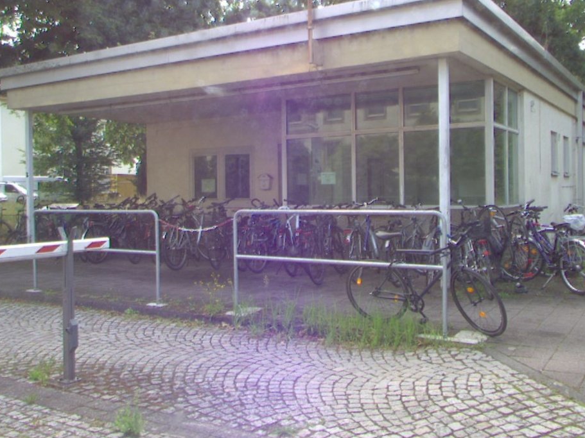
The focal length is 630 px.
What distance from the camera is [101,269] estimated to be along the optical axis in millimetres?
11125

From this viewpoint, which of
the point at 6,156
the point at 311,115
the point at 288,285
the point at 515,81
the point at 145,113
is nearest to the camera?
the point at 288,285

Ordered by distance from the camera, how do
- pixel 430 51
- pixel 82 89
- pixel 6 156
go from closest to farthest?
1. pixel 430 51
2. pixel 82 89
3. pixel 6 156

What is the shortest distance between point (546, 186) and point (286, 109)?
5700 mm

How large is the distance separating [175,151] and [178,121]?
75 centimetres

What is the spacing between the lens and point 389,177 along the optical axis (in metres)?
15.1

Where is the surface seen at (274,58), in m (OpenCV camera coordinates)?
(-0.28, -2.34, 9.49)

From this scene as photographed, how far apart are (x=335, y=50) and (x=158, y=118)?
712 cm

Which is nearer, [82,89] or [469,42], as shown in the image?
[469,42]

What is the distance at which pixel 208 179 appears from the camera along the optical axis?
18.0 meters

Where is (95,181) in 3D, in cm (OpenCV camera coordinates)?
(-1367, -249, 4318)

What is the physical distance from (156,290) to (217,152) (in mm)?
6820

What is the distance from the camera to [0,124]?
180 ft

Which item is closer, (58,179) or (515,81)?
(515,81)

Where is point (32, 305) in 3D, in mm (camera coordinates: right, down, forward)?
(-3574, 1145, 8602)

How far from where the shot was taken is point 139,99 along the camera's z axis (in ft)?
37.8

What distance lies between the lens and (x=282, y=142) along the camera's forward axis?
46.6 ft

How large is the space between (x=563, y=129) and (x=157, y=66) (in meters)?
9.69

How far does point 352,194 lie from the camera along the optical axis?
13.9 meters

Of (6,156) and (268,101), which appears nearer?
(268,101)

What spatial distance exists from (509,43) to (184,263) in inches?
251

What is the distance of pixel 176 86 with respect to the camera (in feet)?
34.6

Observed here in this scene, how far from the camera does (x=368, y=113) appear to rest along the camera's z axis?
14.4m
